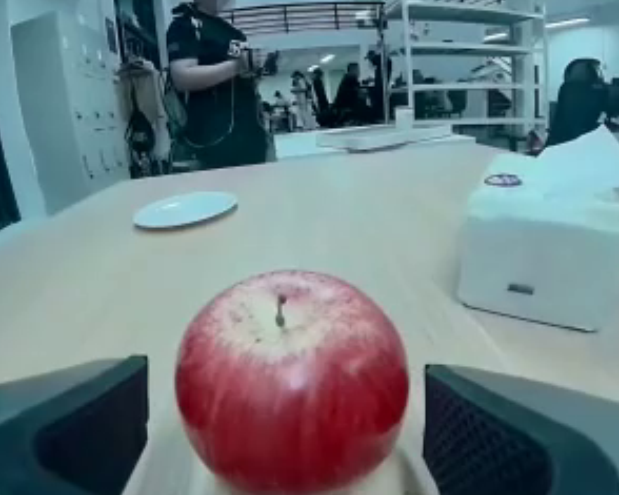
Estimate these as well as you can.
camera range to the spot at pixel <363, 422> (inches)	2.9
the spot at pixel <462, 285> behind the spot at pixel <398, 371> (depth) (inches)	4.3
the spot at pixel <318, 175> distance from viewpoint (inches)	23.0
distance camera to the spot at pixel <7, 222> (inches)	71.3
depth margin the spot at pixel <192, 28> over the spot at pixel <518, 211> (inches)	37.1
